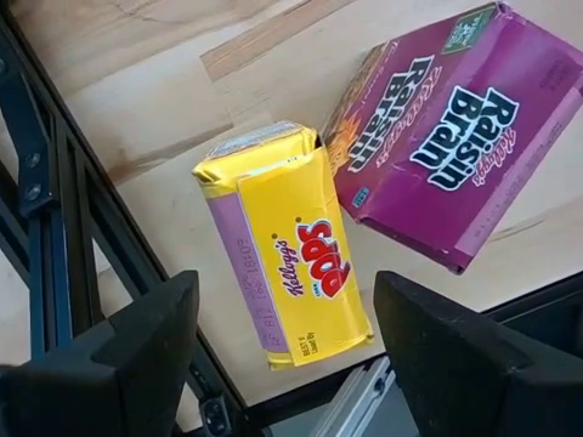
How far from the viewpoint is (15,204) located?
225mm

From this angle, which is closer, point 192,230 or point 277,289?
point 277,289

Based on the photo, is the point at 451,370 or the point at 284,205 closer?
the point at 451,370

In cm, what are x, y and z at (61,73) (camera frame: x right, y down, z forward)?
(-13.5, -8.5, 21.8)

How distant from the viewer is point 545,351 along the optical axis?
0.223ft

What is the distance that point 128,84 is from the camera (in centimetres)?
22.4

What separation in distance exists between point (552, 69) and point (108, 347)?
13.6 cm

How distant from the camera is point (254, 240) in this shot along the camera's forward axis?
0.13 metres

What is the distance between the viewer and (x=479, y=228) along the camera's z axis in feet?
0.42

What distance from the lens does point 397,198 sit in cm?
12.5

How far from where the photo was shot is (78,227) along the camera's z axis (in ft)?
0.59

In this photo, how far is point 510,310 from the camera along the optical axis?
0.29 meters

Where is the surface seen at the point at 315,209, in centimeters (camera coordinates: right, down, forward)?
(0.7, -0.3, 12.5)

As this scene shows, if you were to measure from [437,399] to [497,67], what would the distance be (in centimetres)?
9.5

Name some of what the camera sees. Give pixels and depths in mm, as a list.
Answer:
- yellow box [283, 262]: 130 mm

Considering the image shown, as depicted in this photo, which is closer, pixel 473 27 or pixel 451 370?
pixel 451 370

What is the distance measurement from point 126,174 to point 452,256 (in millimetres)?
194

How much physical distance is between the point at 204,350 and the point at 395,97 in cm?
20.7
